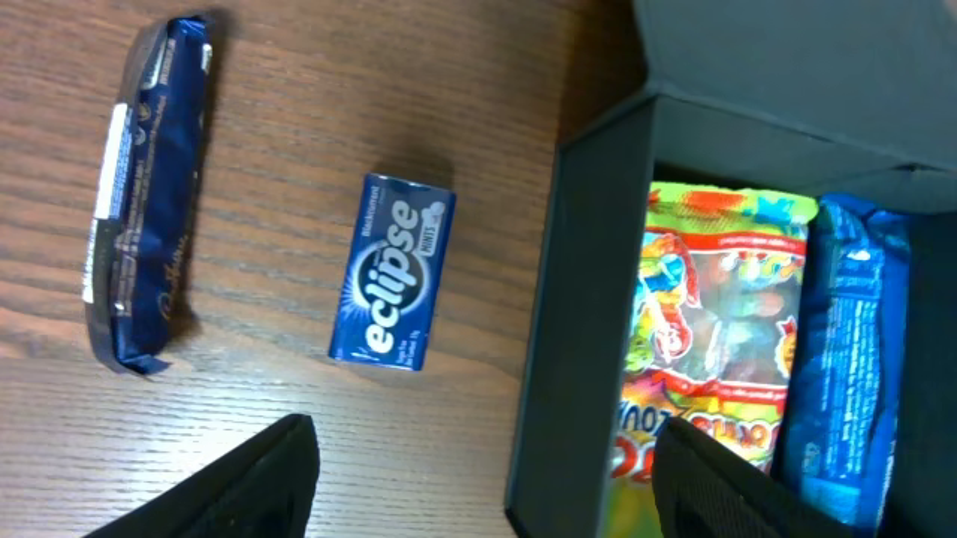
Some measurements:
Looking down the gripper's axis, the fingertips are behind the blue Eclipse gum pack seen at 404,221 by 11.5 cm.
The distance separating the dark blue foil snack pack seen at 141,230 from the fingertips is 15.2 cm.
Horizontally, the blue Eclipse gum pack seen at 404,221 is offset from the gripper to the left.
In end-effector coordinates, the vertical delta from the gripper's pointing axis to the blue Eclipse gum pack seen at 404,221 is 0.3 cm up.
